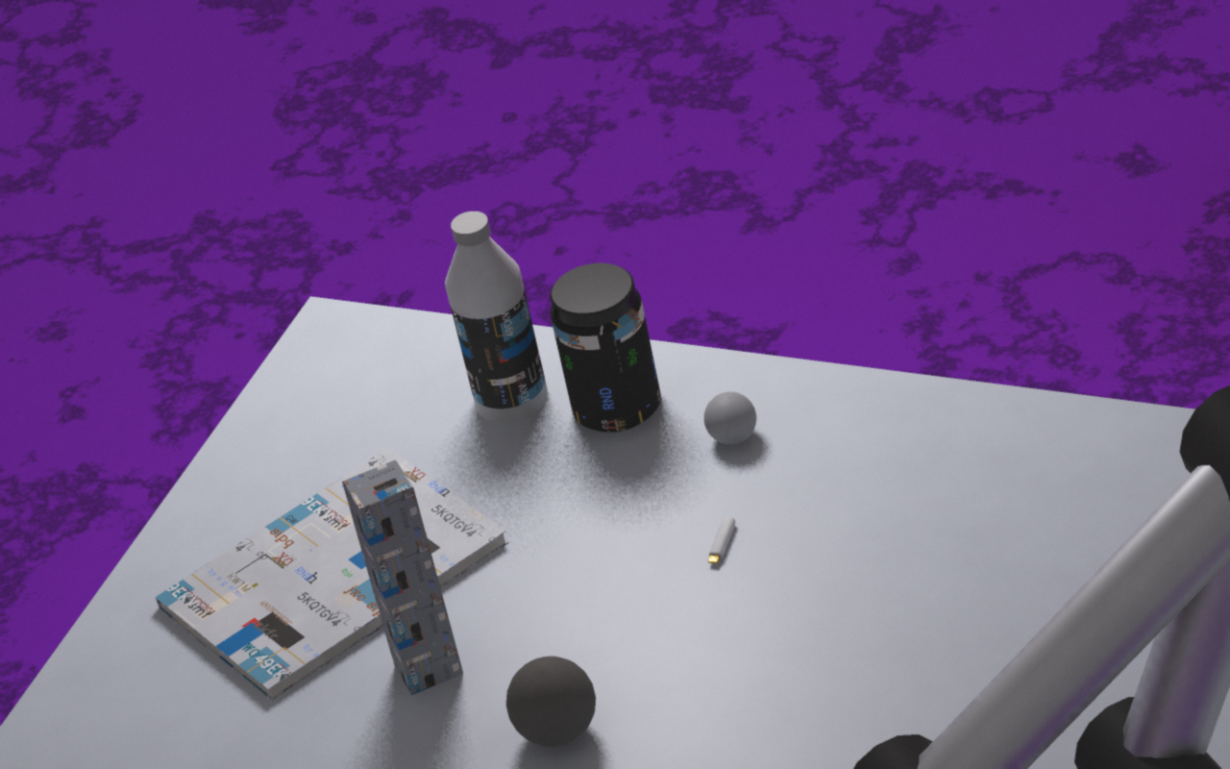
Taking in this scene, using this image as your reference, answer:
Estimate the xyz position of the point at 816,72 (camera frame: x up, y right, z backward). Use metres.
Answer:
(0.435, 0.281, -4.919)

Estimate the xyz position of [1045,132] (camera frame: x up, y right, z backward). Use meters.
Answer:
(0.337, 0.576, -4.716)

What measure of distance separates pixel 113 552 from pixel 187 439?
216 mm

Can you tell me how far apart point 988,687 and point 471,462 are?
2.651 ft

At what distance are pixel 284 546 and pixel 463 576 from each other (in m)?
0.154

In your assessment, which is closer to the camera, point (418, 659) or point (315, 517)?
point (418, 659)

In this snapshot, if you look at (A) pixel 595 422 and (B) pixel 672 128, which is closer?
(A) pixel 595 422

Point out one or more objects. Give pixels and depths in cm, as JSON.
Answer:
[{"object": "plug", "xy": [722, 539], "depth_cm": 275.6}, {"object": "ball", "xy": [729, 417], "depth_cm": 282.8}]

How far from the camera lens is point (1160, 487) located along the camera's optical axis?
2729 millimetres

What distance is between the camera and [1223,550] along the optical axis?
7.004ft

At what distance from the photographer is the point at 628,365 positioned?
2851 millimetres

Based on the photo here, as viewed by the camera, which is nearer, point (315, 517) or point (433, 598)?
point (433, 598)

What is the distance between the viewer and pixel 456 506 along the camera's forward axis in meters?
2.835

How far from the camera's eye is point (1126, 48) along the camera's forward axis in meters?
4.837

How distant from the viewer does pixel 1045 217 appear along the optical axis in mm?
4570

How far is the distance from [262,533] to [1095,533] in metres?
0.670

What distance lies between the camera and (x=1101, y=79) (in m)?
4.790

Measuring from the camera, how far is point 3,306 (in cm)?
481.0
